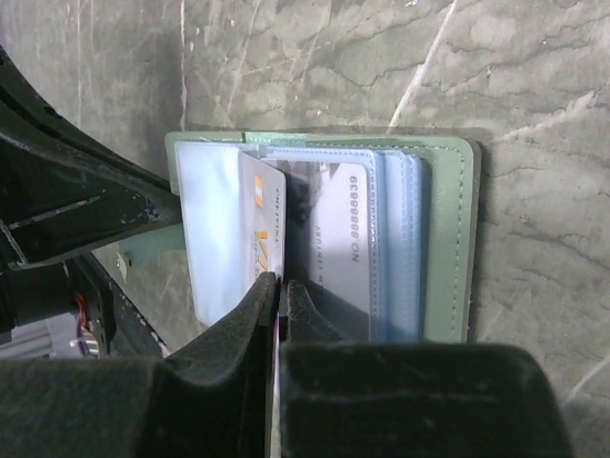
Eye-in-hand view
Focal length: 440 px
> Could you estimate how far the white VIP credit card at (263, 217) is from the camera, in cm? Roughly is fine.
17 cm.
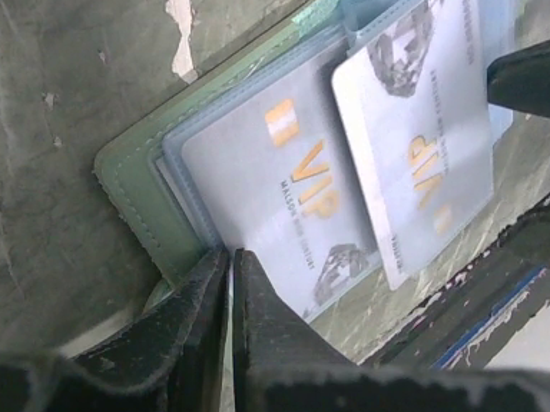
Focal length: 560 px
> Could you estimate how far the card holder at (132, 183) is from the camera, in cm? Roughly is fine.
12 cm.
